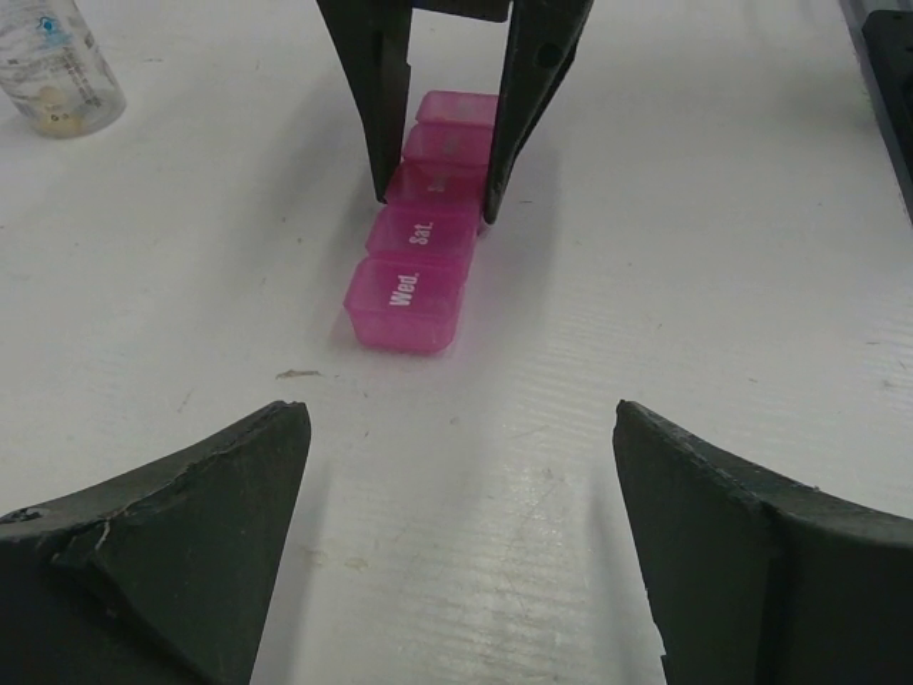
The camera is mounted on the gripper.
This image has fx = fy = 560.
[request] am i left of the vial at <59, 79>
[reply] No.
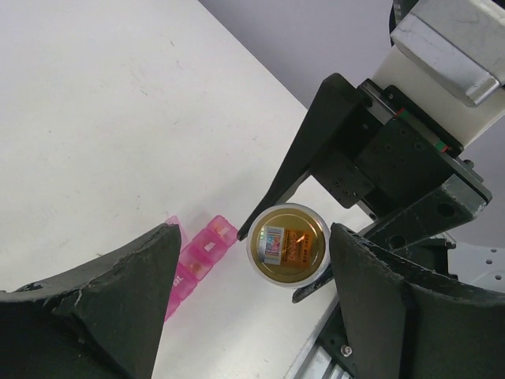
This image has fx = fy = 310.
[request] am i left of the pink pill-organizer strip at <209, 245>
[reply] No.
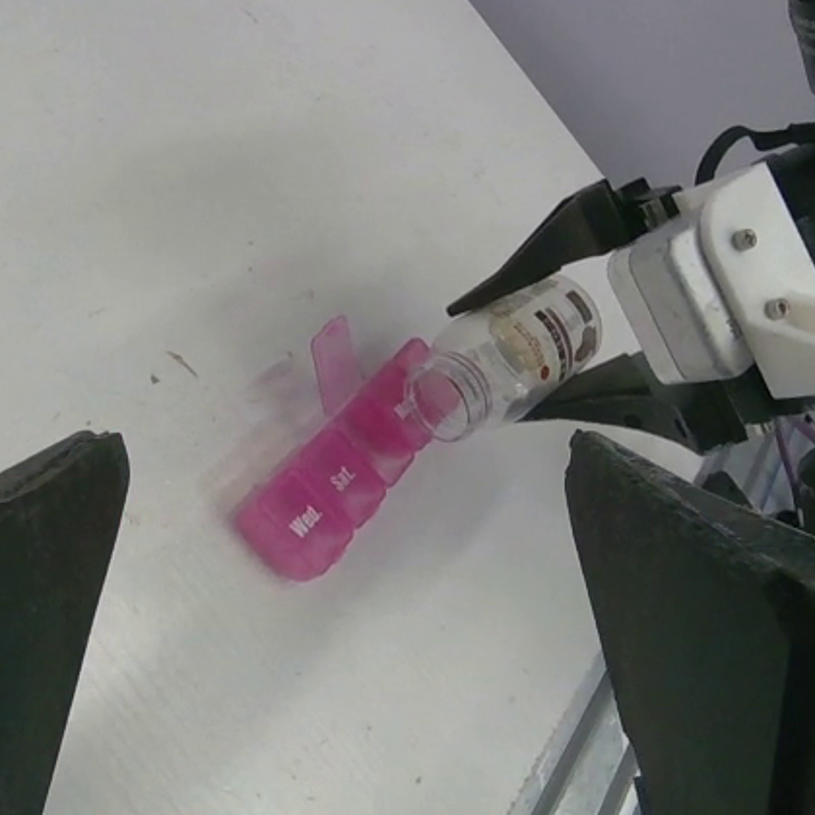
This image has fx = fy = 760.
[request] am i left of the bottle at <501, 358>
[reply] Yes.
